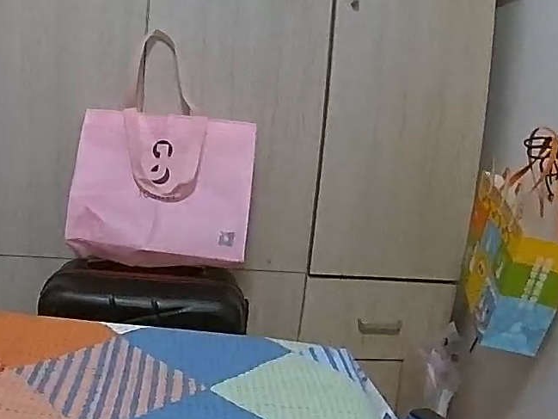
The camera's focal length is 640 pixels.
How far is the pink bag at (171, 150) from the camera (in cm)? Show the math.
Physical size ≈ 30.7 cm
Opposite edges: (80, 140), (253, 160)
Apparent size = √((253 - 80)² + (160 - 140)²) = 174 px
Depth = focal length · physical size / apparent size = 640 · 30.7 / 174 = 112.9 cm
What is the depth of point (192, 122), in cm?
110.8
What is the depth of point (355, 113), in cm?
117.8
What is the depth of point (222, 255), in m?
1.082
